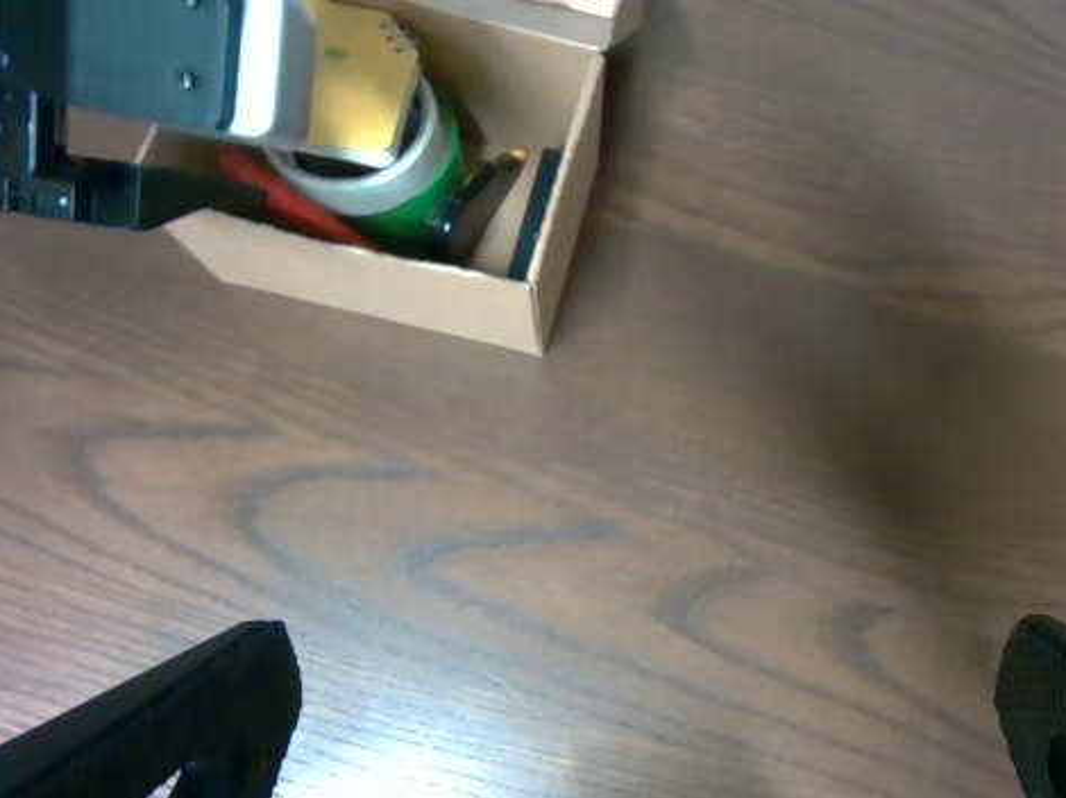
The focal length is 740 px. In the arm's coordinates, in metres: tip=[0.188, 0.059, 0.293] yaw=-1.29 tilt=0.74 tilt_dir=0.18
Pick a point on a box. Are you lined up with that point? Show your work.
Box: at (511, 48)
Where the gripper would land if it went straight down: (595, 647)
Offset right in the image ≈ -0.052 m
Offset up in the image ≈ 0.294 m
Image right, in the arm's axes = (cos(yaw), sin(yaw)) = (cos(-1.29), sin(-1.29)) = (0.277, -0.961)
Image up, in the arm's axes = (-sin(yaw), cos(yaw)) = (0.961, 0.277)
Move = offset right × image right + offset up × image up = -0.052 × (0.277, -0.961) + 0.294 × (0.961, 0.277) = (0.268, 0.131) m
Target = tip + move = (0.188, 0.059) + (0.268, 0.131) = (0.456, 0.190) m
Distance to move = √(0.268² + 0.131²) = 0.298 m
Lined up (within 0.02 m)? 0.298 ≥ 0.02, so no
